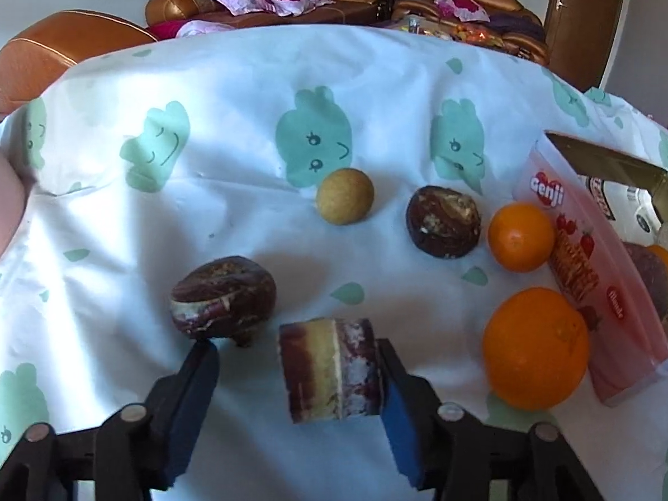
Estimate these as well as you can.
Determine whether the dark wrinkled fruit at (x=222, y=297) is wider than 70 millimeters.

No

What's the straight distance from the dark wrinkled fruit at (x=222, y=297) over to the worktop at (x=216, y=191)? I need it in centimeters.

About 8.6 centimeters.

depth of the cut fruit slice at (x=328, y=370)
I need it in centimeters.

The cut fruit slice at (x=328, y=370) sits about 9.6 centimeters away.

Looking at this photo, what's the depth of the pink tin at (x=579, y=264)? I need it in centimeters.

12.4 centimeters, roughly.

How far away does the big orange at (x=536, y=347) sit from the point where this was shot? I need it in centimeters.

I'd say 9.0 centimeters.

